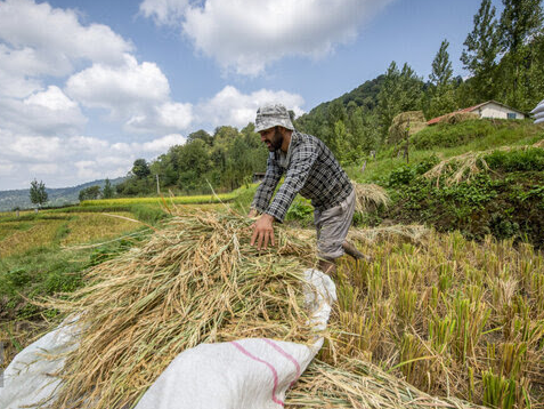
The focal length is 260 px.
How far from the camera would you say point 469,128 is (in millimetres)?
12835

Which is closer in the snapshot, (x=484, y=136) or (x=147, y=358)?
(x=147, y=358)

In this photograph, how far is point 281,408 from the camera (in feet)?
3.47

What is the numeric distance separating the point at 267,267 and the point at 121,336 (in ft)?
2.97

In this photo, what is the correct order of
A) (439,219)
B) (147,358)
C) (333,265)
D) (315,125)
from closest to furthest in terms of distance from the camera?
(147,358) < (333,265) < (439,219) < (315,125)

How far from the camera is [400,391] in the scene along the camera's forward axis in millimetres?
1223

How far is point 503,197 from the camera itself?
4281mm

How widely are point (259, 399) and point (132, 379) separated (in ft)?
1.98

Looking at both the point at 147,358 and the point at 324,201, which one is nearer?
the point at 147,358

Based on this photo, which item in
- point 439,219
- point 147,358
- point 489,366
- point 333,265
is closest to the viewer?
point 147,358

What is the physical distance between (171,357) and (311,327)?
746 millimetres

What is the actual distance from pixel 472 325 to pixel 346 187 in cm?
152

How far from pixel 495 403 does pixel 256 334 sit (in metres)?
1.07

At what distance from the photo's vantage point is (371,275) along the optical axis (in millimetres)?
2522

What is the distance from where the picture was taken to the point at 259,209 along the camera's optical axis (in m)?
2.45

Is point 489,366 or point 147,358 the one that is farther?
point 489,366

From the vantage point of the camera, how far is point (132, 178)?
147 ft

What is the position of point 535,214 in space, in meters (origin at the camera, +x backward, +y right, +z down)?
(-3.82, 3.34, 0.17)

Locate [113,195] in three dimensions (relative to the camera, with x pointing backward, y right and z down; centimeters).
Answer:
(-3892, -2522, -117)

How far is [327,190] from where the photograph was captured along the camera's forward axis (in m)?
2.69

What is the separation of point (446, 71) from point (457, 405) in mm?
33708

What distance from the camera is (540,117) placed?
14698 mm

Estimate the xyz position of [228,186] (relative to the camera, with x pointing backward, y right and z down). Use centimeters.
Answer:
(-3047, -542, -186)
